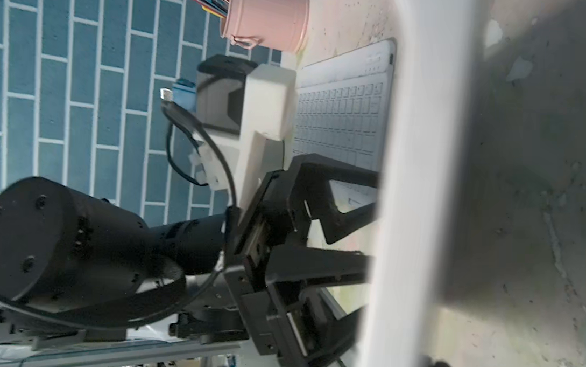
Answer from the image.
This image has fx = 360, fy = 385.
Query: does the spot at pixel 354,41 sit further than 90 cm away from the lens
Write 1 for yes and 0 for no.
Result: 0
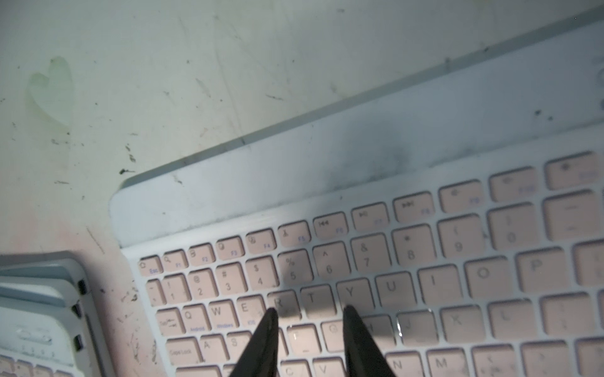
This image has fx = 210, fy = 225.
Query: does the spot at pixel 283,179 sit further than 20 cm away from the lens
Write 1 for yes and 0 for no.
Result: 0
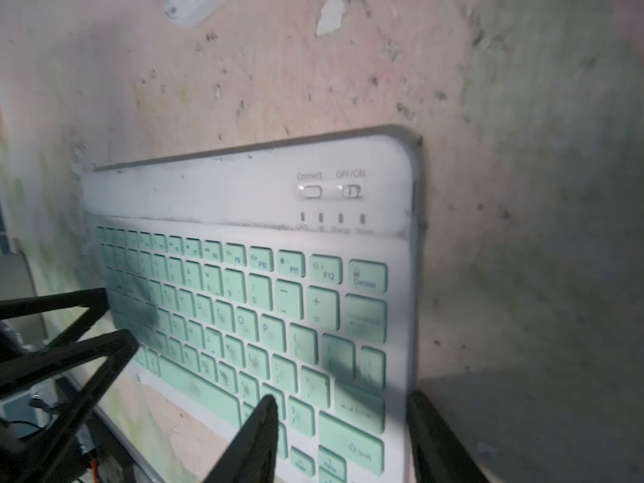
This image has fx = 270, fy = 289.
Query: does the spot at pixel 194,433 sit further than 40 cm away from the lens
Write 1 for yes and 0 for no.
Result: 0
